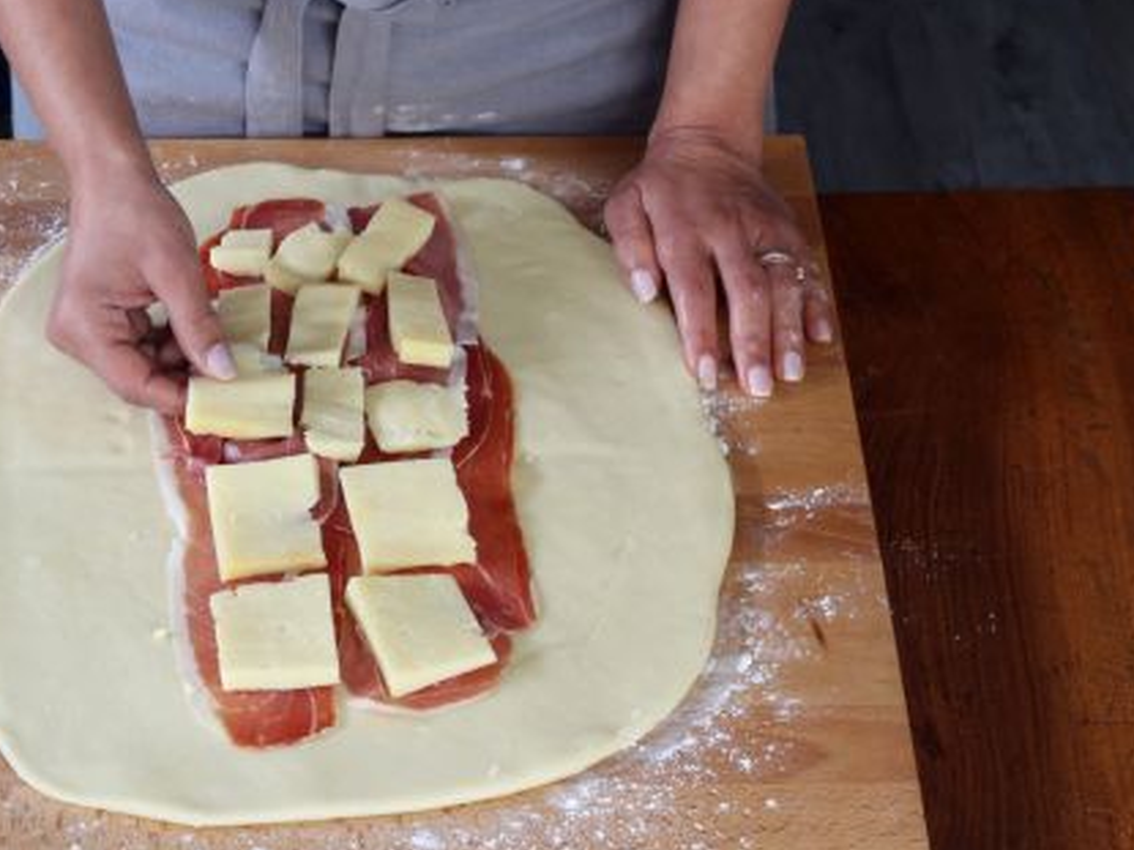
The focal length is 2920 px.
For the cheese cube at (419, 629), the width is 5.7 cm.
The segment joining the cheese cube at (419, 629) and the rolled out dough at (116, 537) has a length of 15.4 cm.
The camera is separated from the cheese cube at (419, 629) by 129.1 cm.
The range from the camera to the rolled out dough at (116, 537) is 135.0 cm.
